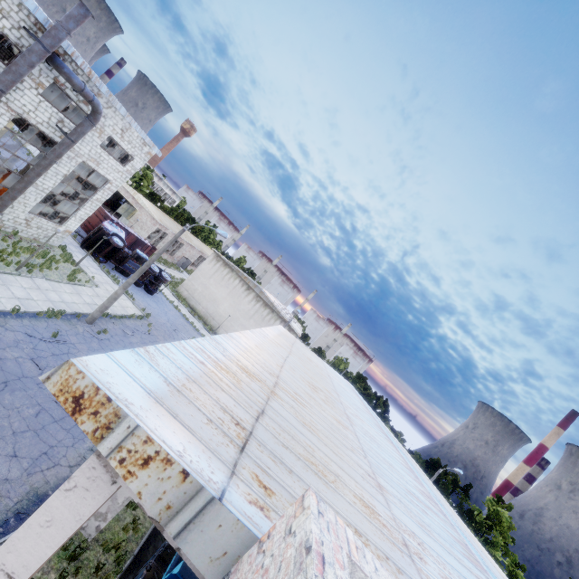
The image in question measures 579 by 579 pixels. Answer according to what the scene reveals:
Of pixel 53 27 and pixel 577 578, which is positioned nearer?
pixel 53 27

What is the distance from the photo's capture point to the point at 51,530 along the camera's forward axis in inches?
104

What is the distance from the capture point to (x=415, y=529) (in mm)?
4641

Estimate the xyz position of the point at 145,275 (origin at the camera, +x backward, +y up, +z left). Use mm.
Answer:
(-30562, 1480, 15233)

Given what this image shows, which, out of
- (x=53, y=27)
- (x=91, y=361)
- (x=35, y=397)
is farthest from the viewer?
(x=53, y=27)

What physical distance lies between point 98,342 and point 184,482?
1912 centimetres

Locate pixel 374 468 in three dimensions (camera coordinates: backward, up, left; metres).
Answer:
(-6.11, -3.77, -1.80)

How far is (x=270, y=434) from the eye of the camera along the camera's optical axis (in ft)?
12.5

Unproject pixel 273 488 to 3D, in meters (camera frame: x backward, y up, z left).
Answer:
(-2.80, -1.93, 0.15)

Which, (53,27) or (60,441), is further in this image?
(53,27)

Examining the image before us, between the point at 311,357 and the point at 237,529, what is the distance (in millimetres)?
15901

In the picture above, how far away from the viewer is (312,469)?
381 centimetres

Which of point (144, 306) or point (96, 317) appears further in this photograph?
point (144, 306)

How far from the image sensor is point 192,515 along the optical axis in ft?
7.08

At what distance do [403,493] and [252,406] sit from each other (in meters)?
4.18

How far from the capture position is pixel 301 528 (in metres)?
1.78

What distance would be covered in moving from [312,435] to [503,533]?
41.6 m

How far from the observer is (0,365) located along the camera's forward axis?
11617 mm

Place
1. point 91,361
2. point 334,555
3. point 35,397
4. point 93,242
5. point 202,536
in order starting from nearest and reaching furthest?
point 334,555
point 202,536
point 91,361
point 35,397
point 93,242

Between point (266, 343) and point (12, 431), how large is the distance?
9315 mm

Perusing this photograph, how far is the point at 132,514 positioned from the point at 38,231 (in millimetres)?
20523

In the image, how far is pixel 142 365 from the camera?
119 inches

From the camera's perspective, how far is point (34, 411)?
1123 cm
